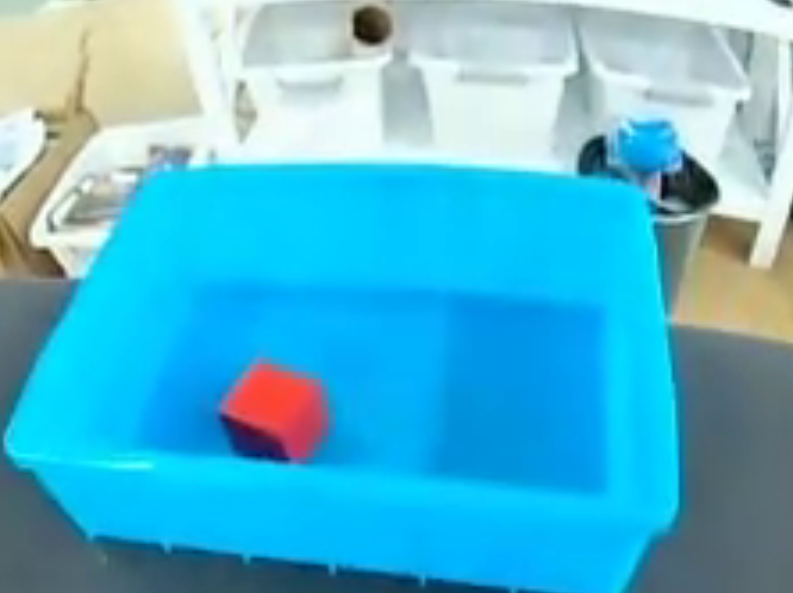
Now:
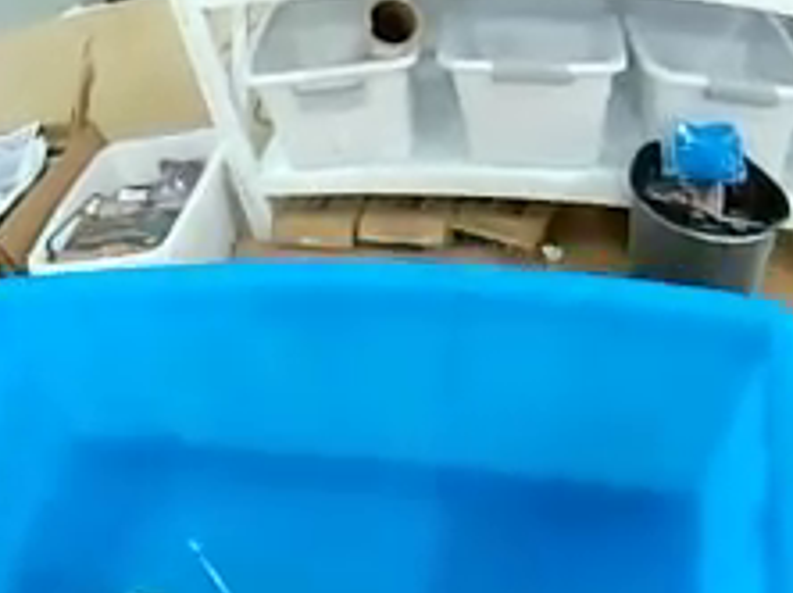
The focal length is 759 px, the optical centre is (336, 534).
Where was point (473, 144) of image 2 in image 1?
[437, 135]
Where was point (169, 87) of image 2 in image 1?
[153, 78]
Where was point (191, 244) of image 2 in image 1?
hidden
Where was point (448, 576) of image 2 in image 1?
[456, 349]
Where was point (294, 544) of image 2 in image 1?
[362, 335]
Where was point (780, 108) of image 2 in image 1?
[714, 107]
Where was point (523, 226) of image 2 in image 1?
hidden
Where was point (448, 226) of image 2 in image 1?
hidden
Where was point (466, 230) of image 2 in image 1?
hidden
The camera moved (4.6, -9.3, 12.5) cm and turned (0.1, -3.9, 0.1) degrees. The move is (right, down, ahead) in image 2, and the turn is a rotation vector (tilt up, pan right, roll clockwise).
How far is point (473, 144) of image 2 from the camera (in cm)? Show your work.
In image 1: (437, 135)
Lens distortion: too large to triangulate
Depth by eye ≈ 113.7 cm
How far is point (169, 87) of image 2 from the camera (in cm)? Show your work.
In image 1: (153, 78)
Lens distortion: too large to triangulate
Depth by eye ≈ 181.2 cm
